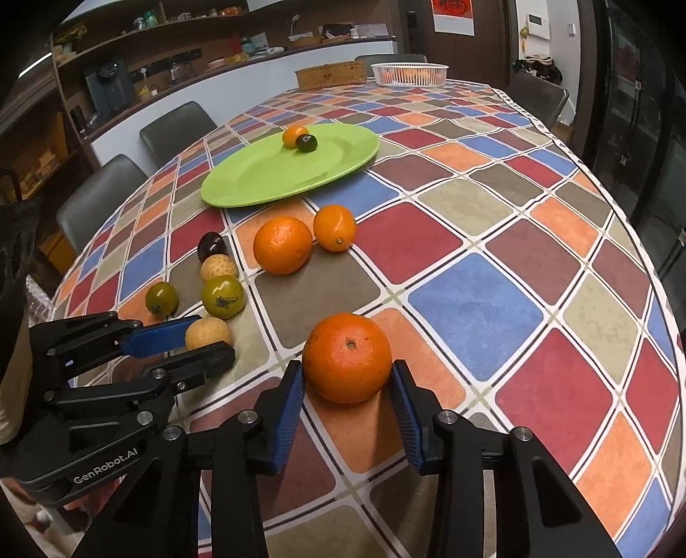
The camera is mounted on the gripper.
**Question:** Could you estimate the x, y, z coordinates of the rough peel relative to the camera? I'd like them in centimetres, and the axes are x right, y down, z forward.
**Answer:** (0.0, 2.4, 10.3)

